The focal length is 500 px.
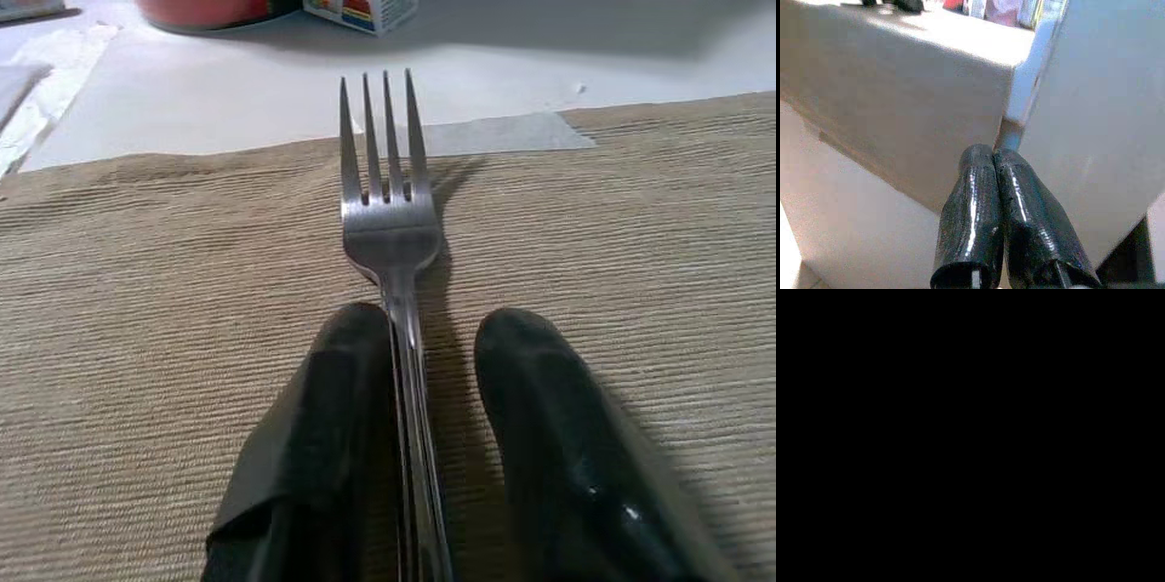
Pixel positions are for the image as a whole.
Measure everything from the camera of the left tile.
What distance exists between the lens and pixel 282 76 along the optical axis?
197 millimetres

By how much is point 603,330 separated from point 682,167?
0.215 feet

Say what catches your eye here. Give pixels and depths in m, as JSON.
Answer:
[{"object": "silver fork", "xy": [389, 205], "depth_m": 0.135}]

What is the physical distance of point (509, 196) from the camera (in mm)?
136

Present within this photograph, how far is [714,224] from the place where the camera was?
0.12 meters

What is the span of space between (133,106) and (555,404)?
0.641 ft

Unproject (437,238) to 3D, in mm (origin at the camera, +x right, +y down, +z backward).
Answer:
(12, -13, -124)

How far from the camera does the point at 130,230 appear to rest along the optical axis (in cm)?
14.0

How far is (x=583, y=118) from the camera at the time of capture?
158mm

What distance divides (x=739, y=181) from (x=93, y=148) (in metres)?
0.20

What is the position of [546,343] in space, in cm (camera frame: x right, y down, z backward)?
(2.6, 0.9, -8.4)

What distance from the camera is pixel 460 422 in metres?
0.10

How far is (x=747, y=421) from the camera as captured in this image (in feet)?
0.30

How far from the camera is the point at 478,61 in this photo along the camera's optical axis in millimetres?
191

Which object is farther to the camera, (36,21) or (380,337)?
(36,21)

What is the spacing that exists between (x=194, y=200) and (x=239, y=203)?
0.01 m

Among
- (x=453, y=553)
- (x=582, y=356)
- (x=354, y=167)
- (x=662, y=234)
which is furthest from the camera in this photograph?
(x=354, y=167)

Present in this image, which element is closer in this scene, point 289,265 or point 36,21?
point 289,265
